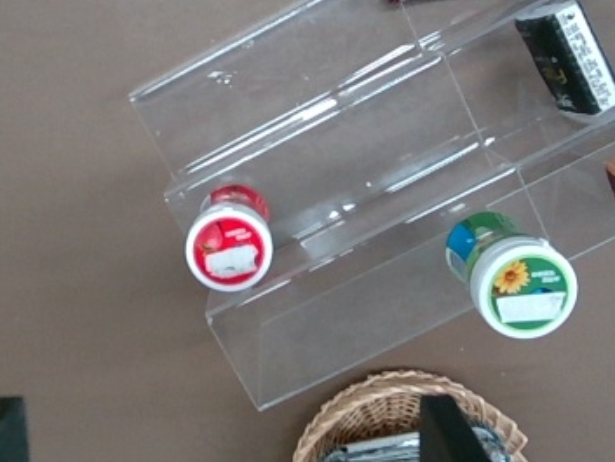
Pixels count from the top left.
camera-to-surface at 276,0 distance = 21 inches
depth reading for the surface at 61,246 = 23 inches
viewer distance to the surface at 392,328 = 21 inches
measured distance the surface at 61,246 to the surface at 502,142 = 15 inches
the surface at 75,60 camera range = 21 inches
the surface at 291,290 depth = 22 inches
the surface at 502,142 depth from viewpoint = 23 inches
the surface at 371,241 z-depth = 23 inches
